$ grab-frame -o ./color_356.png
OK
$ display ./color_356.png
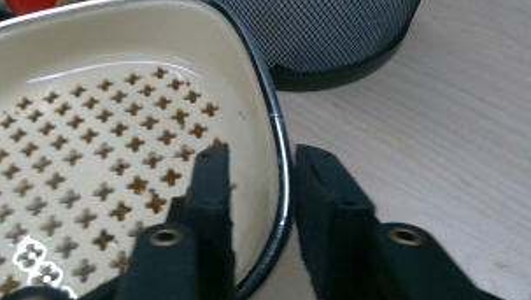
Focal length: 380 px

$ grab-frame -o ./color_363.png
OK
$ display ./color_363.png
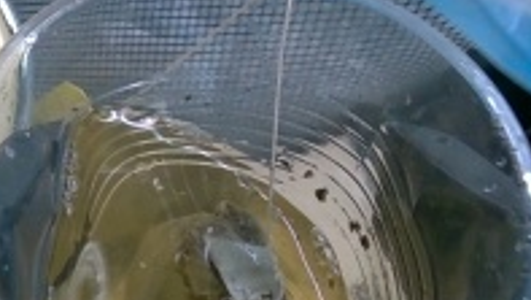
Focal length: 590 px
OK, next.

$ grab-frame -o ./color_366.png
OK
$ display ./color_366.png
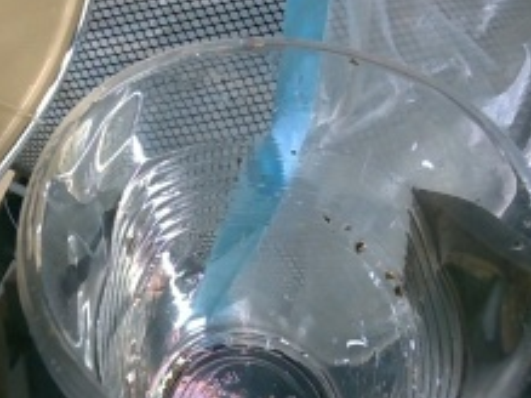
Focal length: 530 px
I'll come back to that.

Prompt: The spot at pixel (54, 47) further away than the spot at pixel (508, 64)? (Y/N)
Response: N.

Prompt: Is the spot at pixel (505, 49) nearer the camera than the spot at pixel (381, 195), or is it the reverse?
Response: It looks like the spot at pixel (381, 195) is nearer.

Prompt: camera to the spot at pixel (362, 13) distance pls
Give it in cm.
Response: Somewhere near 18.2 centimeters.

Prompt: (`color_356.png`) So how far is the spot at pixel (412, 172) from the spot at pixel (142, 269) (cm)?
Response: My estimate is 22.1 centimeters.

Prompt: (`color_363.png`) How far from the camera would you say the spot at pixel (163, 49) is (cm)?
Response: Roughly 13.2 centimeters.

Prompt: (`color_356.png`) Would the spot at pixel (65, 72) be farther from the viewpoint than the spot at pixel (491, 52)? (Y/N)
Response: N.

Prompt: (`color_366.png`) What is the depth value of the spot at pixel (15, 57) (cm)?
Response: Estimated at 11.7 centimeters.

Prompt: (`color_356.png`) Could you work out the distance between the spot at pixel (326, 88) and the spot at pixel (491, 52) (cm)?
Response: Approximately 13.1 centimeters.

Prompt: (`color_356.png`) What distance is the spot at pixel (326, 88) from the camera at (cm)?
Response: About 29.3 centimeters from the camera.

